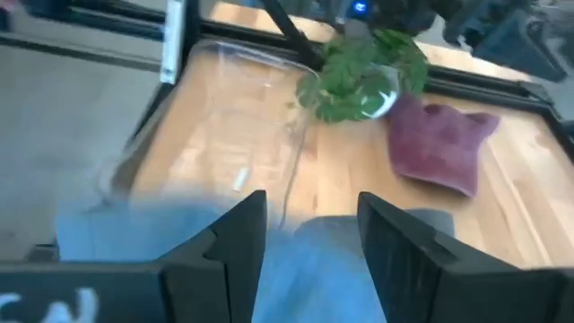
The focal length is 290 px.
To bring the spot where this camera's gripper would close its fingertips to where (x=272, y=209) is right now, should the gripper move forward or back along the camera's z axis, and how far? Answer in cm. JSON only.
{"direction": "forward", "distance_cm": 26.7}

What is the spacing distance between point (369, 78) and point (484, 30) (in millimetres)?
151

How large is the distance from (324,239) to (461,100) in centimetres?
47.2

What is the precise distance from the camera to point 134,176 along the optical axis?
37.5cm

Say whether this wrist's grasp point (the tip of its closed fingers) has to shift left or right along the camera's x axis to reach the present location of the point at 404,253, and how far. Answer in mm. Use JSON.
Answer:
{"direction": "right", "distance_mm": 18}

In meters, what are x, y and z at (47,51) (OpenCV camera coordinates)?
(-1.419, -0.665, 1.730)

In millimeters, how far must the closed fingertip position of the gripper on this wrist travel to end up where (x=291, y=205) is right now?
282

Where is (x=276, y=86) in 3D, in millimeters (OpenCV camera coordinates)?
(-15, -136, 524)

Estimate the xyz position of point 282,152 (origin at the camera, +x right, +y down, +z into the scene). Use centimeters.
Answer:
(-0.5, -1.6, 43.9)

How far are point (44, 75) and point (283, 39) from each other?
1.720 metres

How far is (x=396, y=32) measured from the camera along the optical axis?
0.453 meters

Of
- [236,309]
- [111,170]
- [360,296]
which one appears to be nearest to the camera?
[236,309]

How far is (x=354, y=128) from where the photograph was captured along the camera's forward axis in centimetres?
49.4

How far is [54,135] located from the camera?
4.577ft

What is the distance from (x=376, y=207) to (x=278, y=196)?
1.013 ft

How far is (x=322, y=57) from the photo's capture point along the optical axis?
1.594 ft

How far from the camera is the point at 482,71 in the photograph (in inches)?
25.82

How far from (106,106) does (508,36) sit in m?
1.727

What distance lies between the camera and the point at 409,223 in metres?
0.077

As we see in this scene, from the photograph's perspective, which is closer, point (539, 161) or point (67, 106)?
point (539, 161)

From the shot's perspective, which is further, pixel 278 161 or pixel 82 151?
pixel 82 151

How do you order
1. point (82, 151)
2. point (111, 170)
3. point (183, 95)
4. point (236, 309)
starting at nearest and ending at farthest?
1. point (236, 309)
2. point (111, 170)
3. point (183, 95)
4. point (82, 151)

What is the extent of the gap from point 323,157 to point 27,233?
1.275 m

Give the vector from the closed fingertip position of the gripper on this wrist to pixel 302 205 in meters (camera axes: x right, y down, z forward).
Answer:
(0.013, 0.038, 0.282)

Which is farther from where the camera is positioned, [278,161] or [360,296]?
[278,161]

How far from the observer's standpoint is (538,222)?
0.438 m

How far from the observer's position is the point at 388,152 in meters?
0.474
